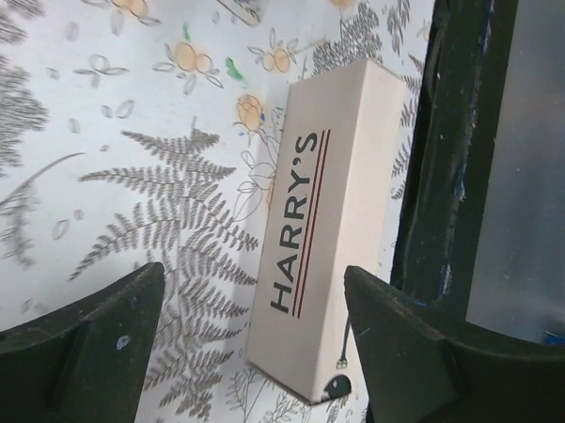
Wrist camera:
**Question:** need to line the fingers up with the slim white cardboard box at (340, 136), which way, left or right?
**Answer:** Right for the slim white cardboard box.

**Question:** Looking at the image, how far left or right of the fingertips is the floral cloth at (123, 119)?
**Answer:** Just about 0.059 meters to the left.

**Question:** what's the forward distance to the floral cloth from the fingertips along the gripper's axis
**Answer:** Something like 0.061 meters.

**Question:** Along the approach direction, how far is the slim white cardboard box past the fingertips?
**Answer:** Around 0.067 meters forward.

